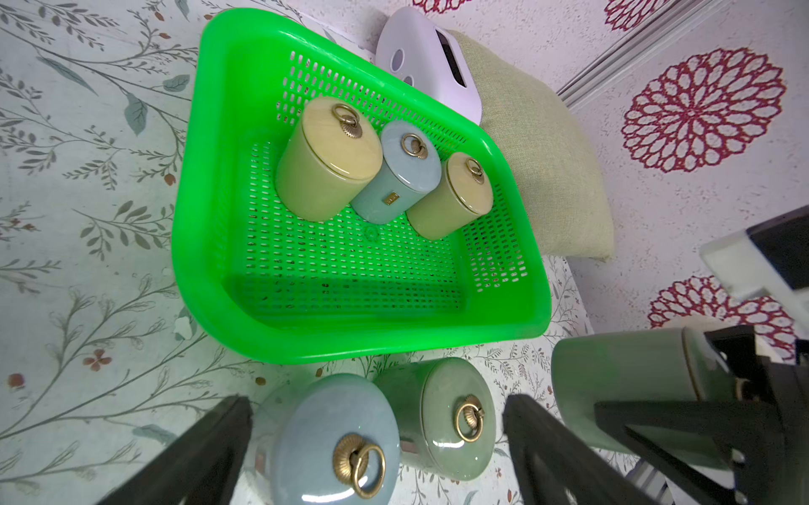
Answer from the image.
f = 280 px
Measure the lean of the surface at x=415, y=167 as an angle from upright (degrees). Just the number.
71
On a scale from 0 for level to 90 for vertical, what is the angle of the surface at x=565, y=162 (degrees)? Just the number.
9
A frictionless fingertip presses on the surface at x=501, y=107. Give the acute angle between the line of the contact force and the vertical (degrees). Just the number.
34
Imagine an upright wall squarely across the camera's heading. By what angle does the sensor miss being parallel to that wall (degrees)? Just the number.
45
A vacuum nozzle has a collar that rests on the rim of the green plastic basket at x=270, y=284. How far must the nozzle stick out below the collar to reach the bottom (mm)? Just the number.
96
